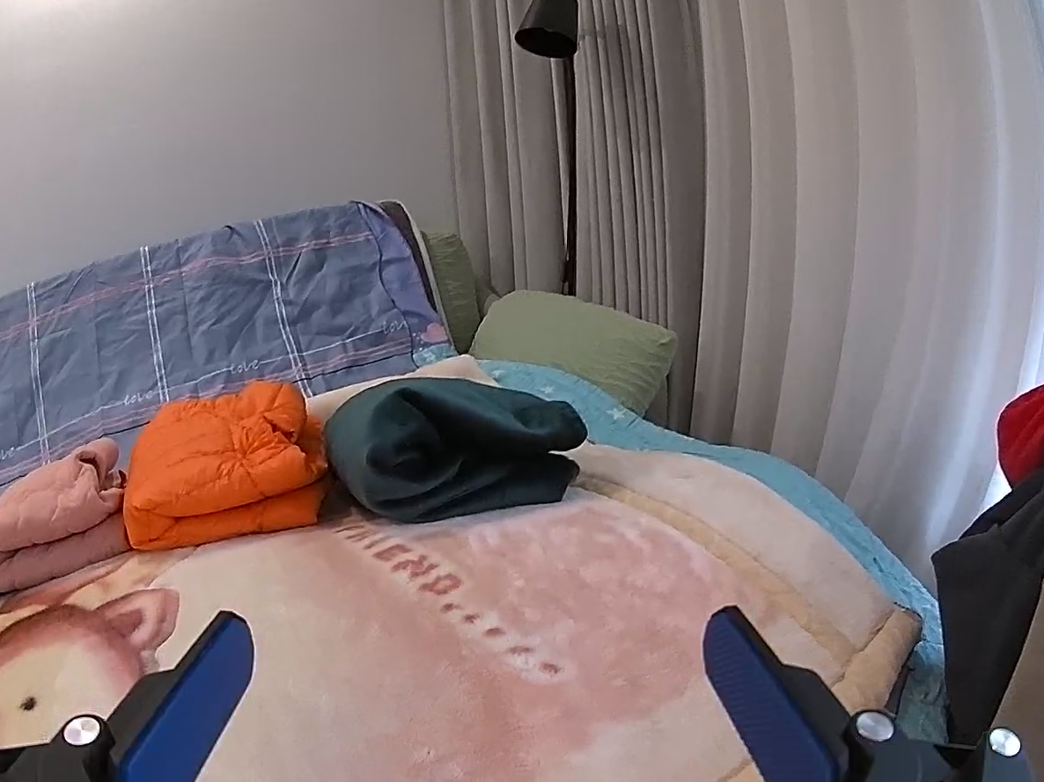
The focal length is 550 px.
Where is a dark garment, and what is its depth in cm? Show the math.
Location: (423, 449)
Edge pixels: (329, 464), (584, 424)
Size in pixels = sqrt((584 - 329)^2 + (464 - 424)^2) = 258 px
True size: about 28.7 cm
Distance = focal length * true size / size in pixels = 550 * 28.7 / 258 = 61.2 cm
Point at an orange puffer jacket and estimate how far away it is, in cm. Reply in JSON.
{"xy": [232, 464], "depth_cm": 52.6}
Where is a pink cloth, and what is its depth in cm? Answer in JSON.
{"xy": [56, 520], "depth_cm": 45.8}
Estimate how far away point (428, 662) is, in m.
0.380
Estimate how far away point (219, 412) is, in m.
0.654
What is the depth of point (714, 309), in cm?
107.1
